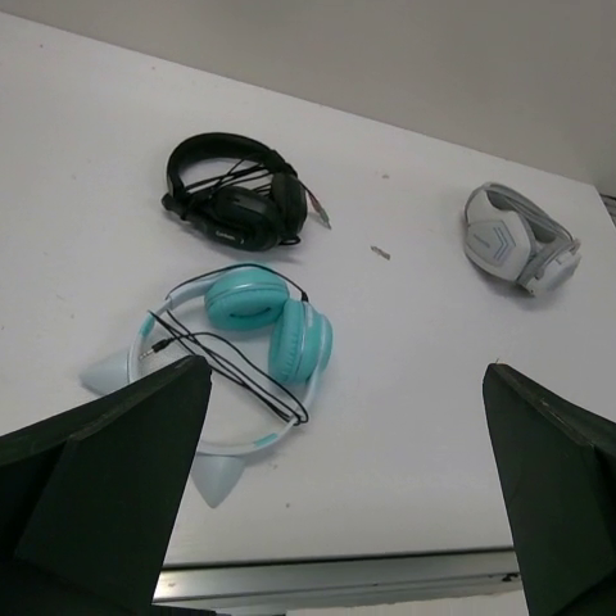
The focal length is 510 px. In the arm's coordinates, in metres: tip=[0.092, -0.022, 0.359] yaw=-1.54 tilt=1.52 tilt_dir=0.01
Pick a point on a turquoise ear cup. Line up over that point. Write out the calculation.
Turquoise ear cup: pixel (300, 352)
Going straight down, the gripper lands at: (193, 567)
Offset right in the picture ≈ 0.056 m
Offset up in the picture ≈ 0.184 m
Picture right, in the arm's axes = (cos(yaw), sin(yaw)) = (cos(-1.54), sin(-1.54)) = (0.031, -1.000)
Picture up, in the arm's axes = (-sin(yaw), cos(yaw)) = (1.000, 0.031)
Move = offset right · picture right + offset up · picture up = 0.056 · (0.031, -1.000) + 0.184 · (1.000, 0.031) = (0.186, -0.050) m
Target = tip + move = (0.092, -0.022) + (0.186, -0.050) = (0.278, -0.072) m
Length of the move = √(0.186² + (-0.050)²) = 0.193 m
Already lined up (within 0.02 m)? 0.193 ≥ 0.02, so no
